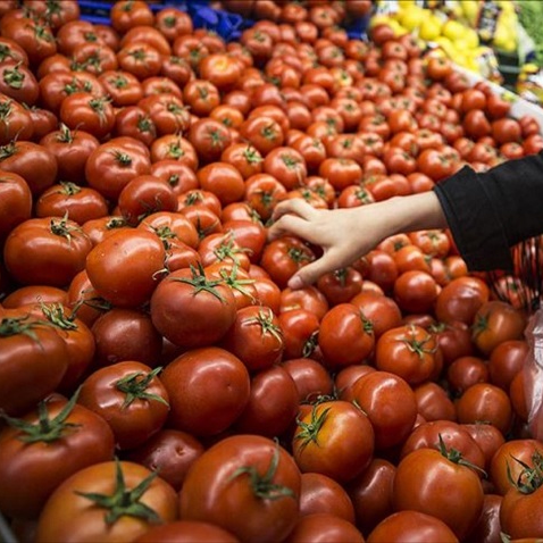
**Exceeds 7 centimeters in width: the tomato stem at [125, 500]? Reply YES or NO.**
NO

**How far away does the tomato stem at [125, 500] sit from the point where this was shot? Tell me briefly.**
44.0 centimeters from the camera.

